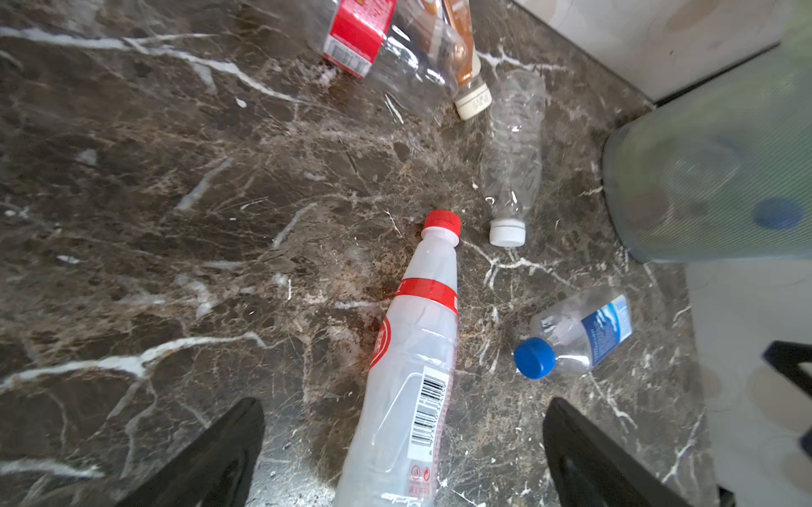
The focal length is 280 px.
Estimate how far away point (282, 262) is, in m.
0.187
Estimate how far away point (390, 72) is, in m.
0.205
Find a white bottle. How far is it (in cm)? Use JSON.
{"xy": [390, 463], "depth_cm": 15.4}
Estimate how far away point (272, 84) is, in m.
0.198
